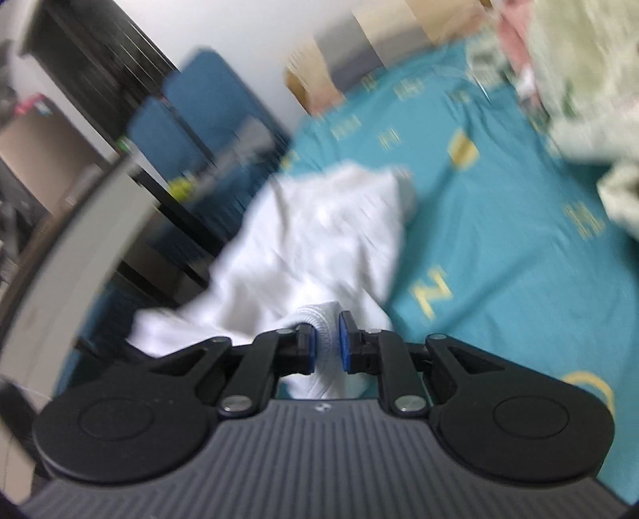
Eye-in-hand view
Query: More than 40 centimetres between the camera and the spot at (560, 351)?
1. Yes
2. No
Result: 2
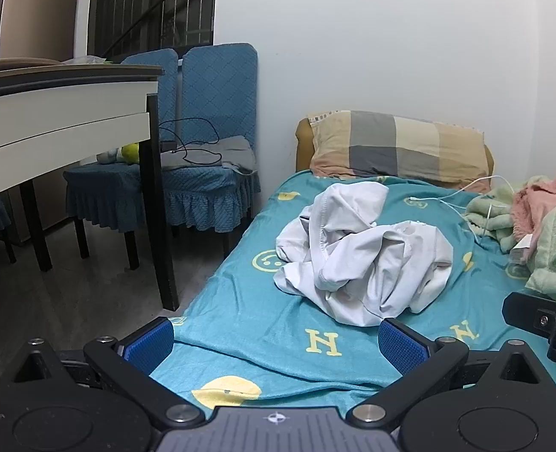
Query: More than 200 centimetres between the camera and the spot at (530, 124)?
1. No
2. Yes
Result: 1
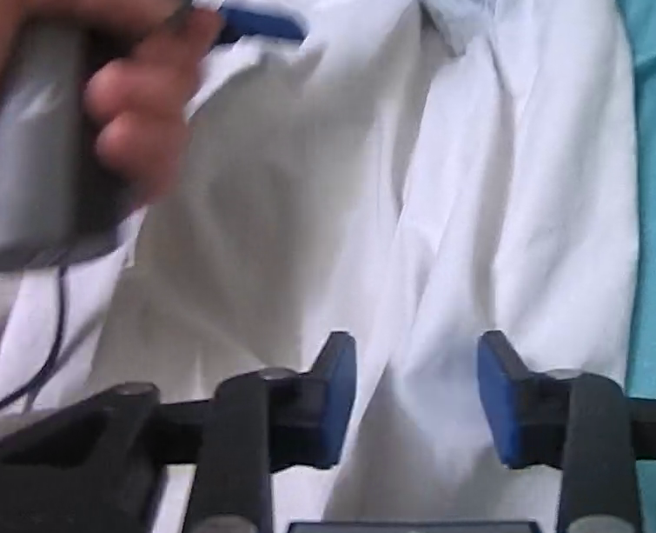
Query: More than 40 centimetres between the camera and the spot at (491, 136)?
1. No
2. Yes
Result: 1
